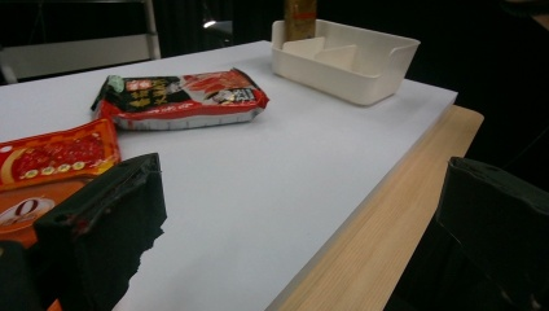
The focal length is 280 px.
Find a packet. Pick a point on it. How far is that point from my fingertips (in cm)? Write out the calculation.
Where the fingertips would meet: at (300, 171), depth ≈ 11.2 cm
Packet: at (212, 99), depth ≈ 34.7 cm
Forward = object depth - fingertip depth = 34.7 - 11.2 = 23.5 cm
Right of the fingertips ≈ -8.5 cm
Down from the fingertips ≈ -7.6 cm
Straight-line distance = √(forward² + right² + down²) = √(23.5² + (-8.5)² + (-7.6)²) = 26.1 cm
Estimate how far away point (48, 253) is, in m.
0.05
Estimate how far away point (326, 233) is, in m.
0.22
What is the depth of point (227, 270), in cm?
18.9
